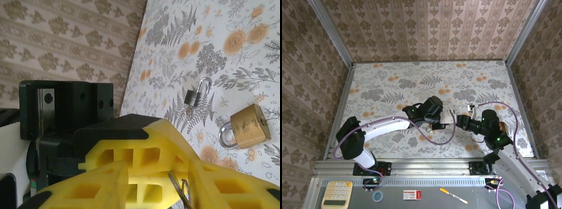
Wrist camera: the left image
need to line the fingers up with the brass padlock at (248, 126), which way, left or right?
A: left B: right
B

Does the key at (178, 190) lie on the left-hand or right-hand side of the gripper?
A: right B: left
A

What advance is still needed to bring the fingertips level with the brass padlock at (248, 126)?
A: 5.0 in B: 10.0 in
A

